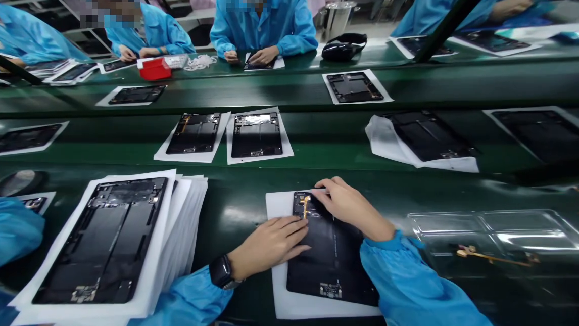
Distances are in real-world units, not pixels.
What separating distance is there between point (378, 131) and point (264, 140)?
0.341 m

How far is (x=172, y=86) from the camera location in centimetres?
67.4

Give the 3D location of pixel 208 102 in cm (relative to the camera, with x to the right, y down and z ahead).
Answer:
(-33.6, -33.3, 60.3)

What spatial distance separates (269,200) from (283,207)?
0.130 feet

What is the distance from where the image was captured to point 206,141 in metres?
0.485

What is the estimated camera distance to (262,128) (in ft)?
1.689

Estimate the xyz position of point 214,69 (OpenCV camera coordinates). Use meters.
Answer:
(-0.391, -0.647, 0.762)

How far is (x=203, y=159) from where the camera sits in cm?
44.6

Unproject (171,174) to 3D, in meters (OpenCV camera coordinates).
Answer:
(-0.240, 0.030, 0.291)

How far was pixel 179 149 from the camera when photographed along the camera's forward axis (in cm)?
46.6

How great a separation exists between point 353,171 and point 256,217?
0.952 ft

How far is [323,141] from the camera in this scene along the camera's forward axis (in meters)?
0.484

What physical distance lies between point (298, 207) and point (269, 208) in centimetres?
6.6

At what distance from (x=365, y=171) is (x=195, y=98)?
0.745 metres

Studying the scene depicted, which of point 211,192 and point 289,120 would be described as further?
point 289,120

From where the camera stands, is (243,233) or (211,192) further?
(211,192)

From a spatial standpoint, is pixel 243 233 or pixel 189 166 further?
pixel 189 166

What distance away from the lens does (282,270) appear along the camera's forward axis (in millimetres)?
305

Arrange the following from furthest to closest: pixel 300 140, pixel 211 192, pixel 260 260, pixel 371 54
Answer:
pixel 371 54, pixel 300 140, pixel 211 192, pixel 260 260

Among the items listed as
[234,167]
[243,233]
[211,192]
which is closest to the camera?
[243,233]

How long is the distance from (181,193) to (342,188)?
30.8 centimetres

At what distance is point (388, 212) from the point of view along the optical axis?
0.386 metres

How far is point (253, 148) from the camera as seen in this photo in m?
0.469
